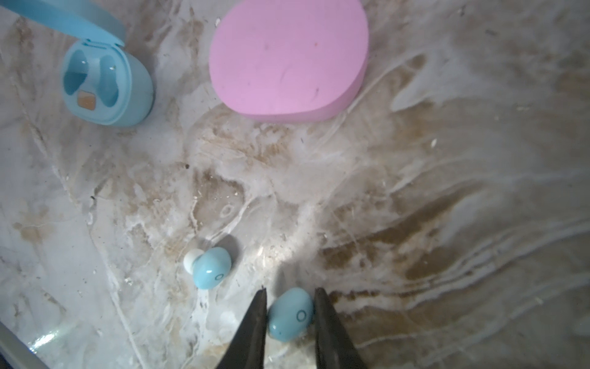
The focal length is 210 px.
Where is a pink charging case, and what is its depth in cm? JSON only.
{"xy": [289, 53], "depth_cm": 6.9}
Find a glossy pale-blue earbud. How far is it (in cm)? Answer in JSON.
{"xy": [292, 309], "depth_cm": 8.9}
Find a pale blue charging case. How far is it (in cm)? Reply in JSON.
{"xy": [107, 86], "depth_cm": 11.2}
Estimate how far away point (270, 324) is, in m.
0.09
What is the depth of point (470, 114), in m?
0.08
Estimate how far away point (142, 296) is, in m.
0.13
